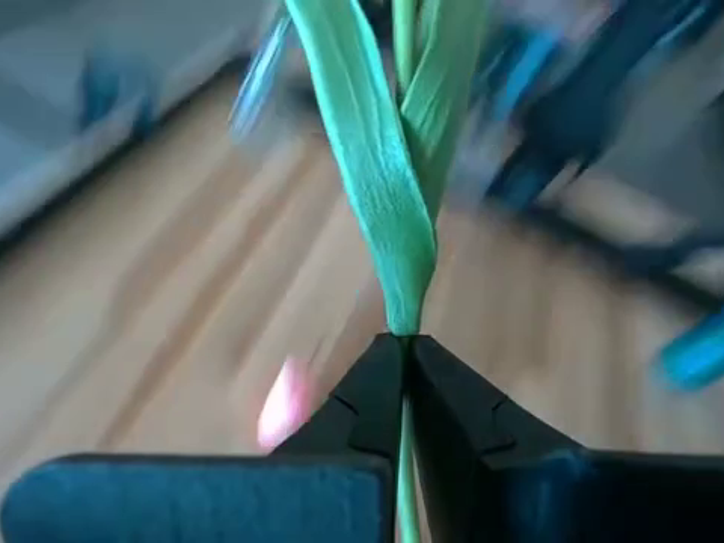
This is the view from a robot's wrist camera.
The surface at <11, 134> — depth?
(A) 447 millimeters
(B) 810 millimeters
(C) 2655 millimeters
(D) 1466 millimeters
(D)
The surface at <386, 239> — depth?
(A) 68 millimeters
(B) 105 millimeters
(B)
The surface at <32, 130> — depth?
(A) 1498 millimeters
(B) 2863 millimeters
(A)
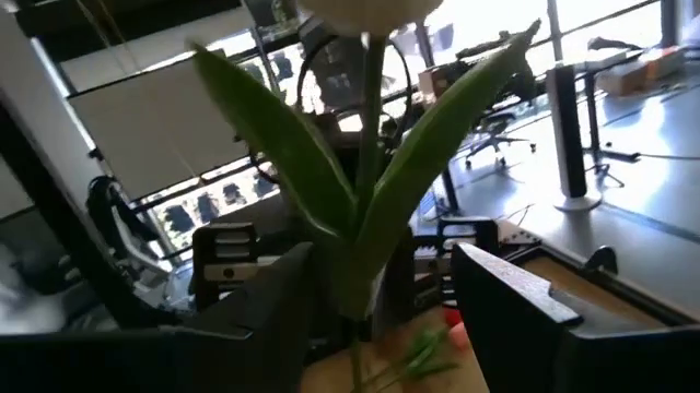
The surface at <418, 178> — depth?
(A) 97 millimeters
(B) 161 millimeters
(A)
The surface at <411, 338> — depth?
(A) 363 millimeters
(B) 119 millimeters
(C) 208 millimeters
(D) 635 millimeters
(D)
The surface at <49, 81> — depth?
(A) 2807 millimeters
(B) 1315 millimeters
(A)
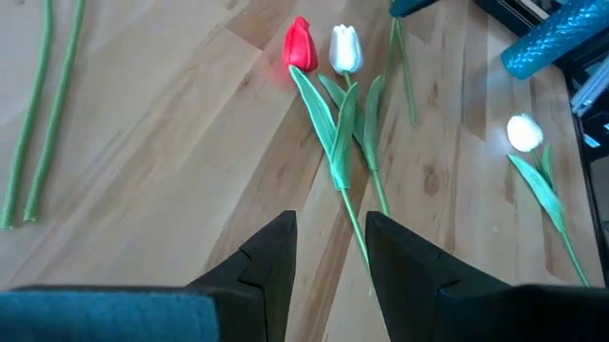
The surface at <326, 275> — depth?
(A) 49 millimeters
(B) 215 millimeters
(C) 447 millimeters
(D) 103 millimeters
(B)
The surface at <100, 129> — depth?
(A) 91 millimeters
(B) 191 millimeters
(B)
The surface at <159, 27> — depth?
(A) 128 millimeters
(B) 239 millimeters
(B)
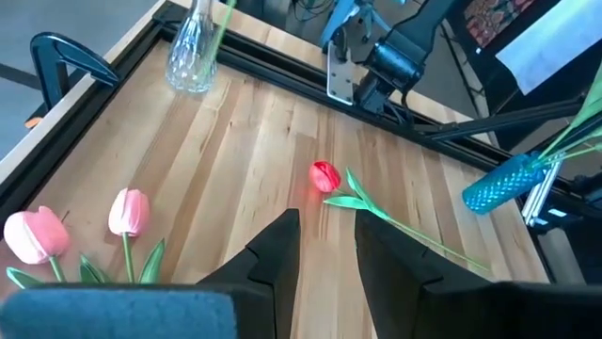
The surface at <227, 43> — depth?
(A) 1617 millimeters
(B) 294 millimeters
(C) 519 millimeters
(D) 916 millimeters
(C)
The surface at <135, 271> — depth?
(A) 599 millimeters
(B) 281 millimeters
(B)
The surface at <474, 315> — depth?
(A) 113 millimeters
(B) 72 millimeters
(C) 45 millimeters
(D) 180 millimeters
(C)
